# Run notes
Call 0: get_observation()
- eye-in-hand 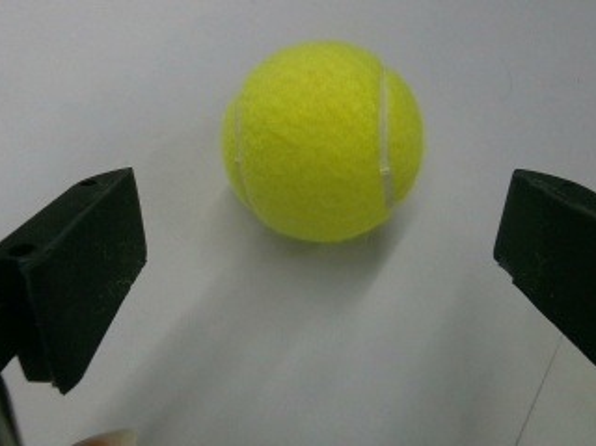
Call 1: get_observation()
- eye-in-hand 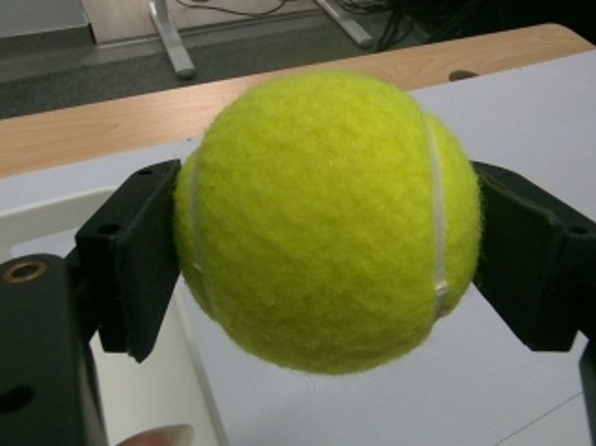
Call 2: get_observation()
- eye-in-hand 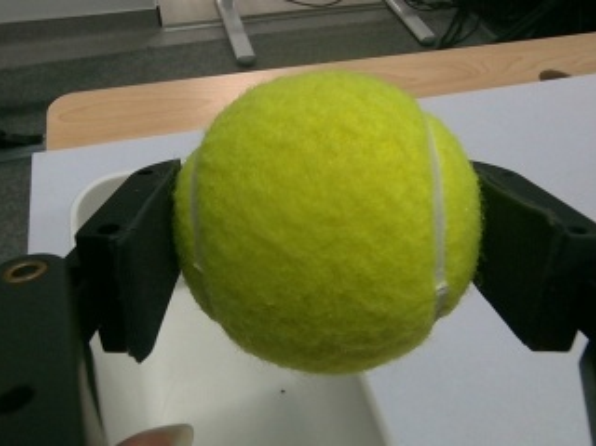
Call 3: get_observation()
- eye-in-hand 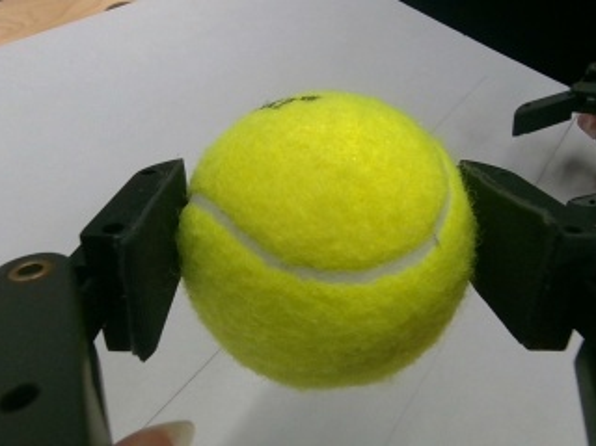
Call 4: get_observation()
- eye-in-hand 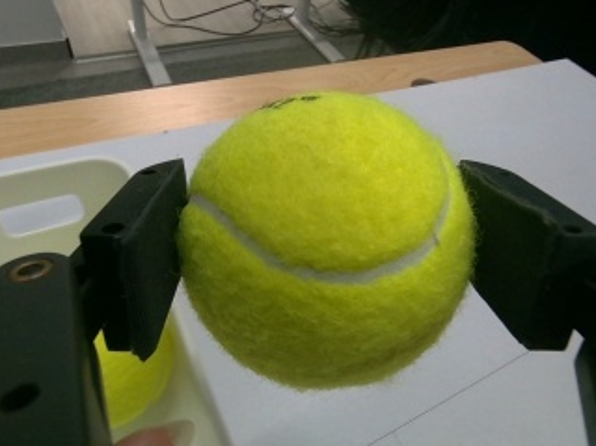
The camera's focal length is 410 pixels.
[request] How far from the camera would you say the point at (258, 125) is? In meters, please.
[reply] 0.072
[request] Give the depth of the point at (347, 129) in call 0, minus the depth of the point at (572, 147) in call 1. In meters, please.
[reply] -0.296
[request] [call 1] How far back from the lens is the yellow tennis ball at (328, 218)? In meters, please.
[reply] 0.057
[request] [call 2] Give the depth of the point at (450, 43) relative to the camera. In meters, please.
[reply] 1.755
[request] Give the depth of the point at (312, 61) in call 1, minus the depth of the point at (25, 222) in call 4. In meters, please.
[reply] 1.404
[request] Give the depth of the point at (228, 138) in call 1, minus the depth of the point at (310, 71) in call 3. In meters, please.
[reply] -0.303
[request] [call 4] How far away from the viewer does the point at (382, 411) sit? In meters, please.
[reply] 0.240
